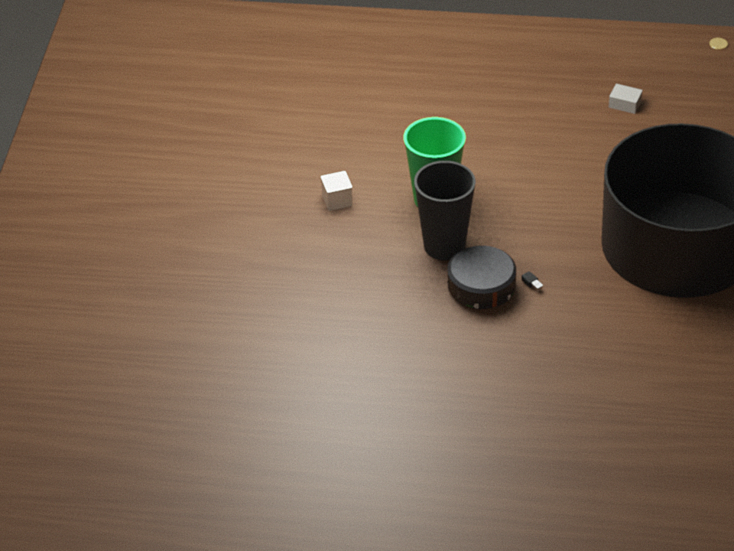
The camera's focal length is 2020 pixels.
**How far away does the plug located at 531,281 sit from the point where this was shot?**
2.50 m

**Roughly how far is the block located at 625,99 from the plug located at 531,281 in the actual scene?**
0.37 m

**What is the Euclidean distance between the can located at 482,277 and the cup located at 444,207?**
0.10 m

